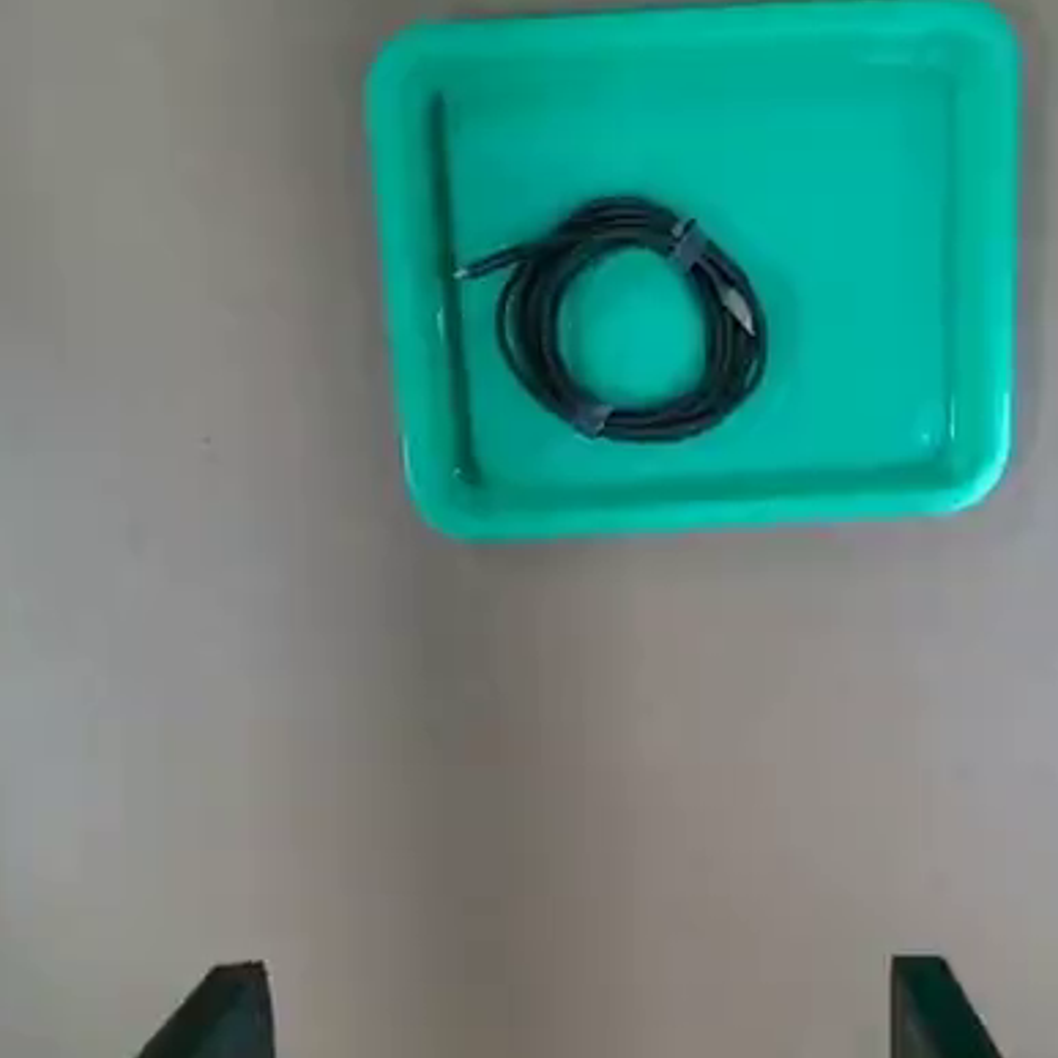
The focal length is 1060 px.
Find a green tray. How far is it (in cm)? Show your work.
Pixel: (960, 291)
Edges: (383, 286), (1016, 249)
Span in the image = √((1016 - 383)² + (286 - 249)²) = 634 px
Real span ≈ 33.8 cm
Depth = focal length × real span / span in the image = 1060 × 33.8 / 634 = 56.5 cm
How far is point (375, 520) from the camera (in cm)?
61.5
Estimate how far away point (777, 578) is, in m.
0.62
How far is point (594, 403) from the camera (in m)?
0.59
